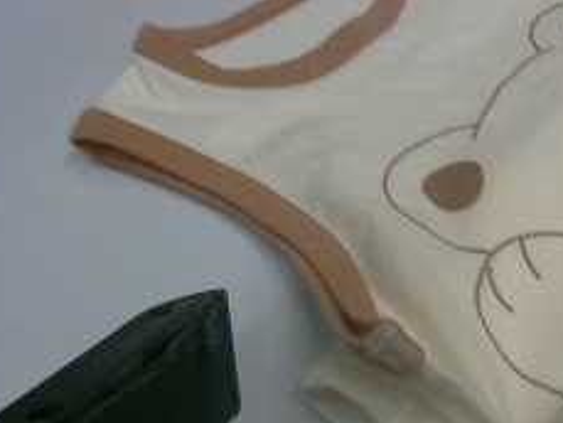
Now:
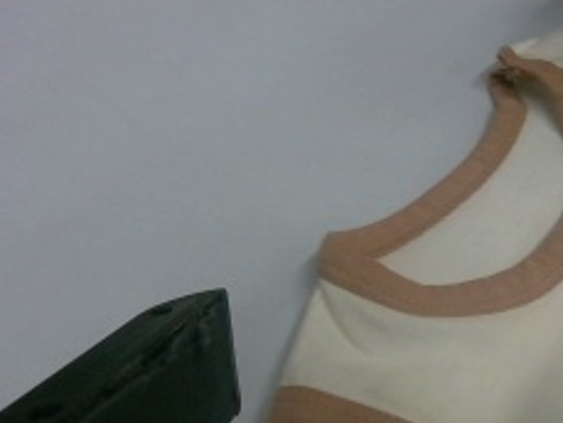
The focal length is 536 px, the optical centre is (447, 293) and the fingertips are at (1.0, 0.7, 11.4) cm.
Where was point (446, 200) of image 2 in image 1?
[261, 15]
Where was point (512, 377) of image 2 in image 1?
[271, 126]
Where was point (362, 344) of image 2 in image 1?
[157, 95]
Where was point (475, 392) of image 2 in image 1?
[239, 132]
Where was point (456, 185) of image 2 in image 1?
[271, 6]
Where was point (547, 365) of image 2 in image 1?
[301, 120]
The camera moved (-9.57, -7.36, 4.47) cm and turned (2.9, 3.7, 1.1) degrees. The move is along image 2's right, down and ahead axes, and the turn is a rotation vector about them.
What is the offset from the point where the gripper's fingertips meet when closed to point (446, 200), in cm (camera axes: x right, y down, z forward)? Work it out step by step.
In image 1: (261, 15)
Lens distortion: small
Corrected for the turn = (261, 15) rotated by (-2.9, -3.7, -1.1) degrees = (221, 46)
Parallax in x = 221 - 446 = -225 px
Pixels from centre = 221 - 447 = -226 px
Depth = (focal length * move right - pixels from centre * move ahead) / parallax = (536 * (-9.57) - (-226) * 4.47) / (-225) = (-5129.52 - (-1010.22)) / (-225) = -4119.3 / (-225) = 18.3 cm
Right of the camera = (x - centre x) * depth / focal length = (446 - 447) * 18.3 / 536 = 0.0 cm
Down from the camera = (y - centre y) * depth / focal length = (200 - 293) * 18.3 / 536 = -3.2 cm
Offset = (right, down, depth) - fingertips = (0.0, -3.2, 18.3) - (1.0, 0.7, 11.4) = (-1.0, -3.9, 6.9) cm
Between the fingers? no
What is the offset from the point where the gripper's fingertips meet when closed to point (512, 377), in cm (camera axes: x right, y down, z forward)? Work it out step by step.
In image 1: (271, 126)
Lens distortion: small
Corrected for the turn = (271, 126) rotated by (-2.9, -3.7, -1.1) degrees = (232, 156)
Parallax in x = 232 - 512 = -280 px
Pixels from centre = 232 - 447 = -215 px
Depth = (focal length * move right - pixels from centre * move ahead) / parallax = (536 * (-9.57) - (-215) * 4.47) / (-280) = (-5129.52 - (-961.05)) / (-280) = -4168.47 / (-280) = 14.9 cm
Right of the camera = (x - centre x) * depth / focal length = (512 - 447) * 14.9 / 536 = 1.8 cm
Down from the camera = (y - centre y) * depth / focal length = (377 - 293) * 14.9 / 536 = 2.3 cm
Offset = (right, down, depth) - fingertips = (1.8, 2.3, 14.9) - (1.0, 0.7, 11.4) = (0.8, 1.6, 3.5) cm
Between the fingers? no
